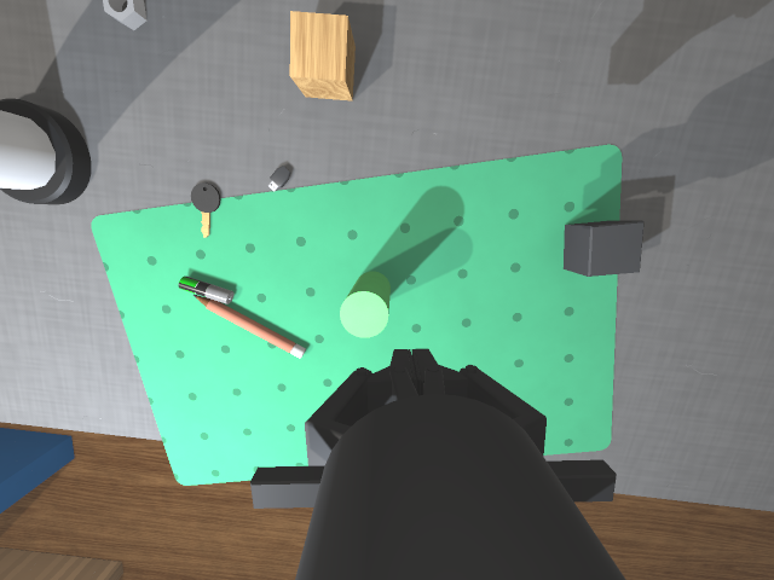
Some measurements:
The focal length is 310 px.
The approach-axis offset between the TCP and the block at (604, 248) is 4.8 inches.
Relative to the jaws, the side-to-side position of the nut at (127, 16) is 9.0 inches to the left.
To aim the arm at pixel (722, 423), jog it 14.2 inches to the right and 5.8 inches down.
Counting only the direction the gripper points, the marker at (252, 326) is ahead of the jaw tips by 6.5 inches.
